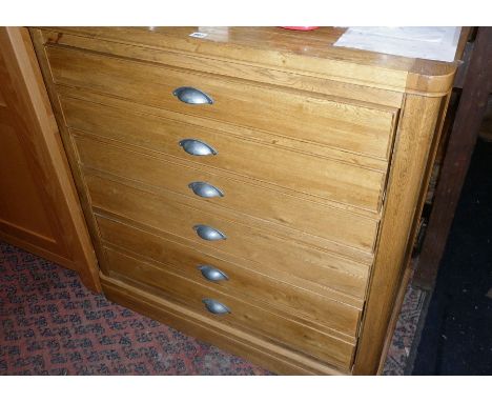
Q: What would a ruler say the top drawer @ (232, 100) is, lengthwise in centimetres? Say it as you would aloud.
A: seventy-two centimetres
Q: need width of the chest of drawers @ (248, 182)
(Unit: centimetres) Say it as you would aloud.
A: ninety-eight centimetres
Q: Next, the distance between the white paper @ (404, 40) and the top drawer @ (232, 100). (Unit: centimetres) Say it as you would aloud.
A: thirty-six centimetres
